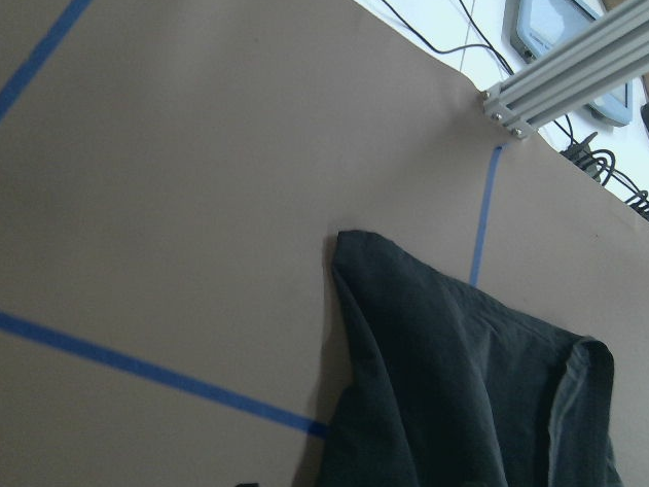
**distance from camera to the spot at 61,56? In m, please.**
0.322

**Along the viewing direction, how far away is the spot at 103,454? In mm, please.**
275

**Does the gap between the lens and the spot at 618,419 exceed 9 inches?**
yes

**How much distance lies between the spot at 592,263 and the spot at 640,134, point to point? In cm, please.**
52.4

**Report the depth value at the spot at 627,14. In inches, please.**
15.8

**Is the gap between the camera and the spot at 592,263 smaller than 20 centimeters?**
no

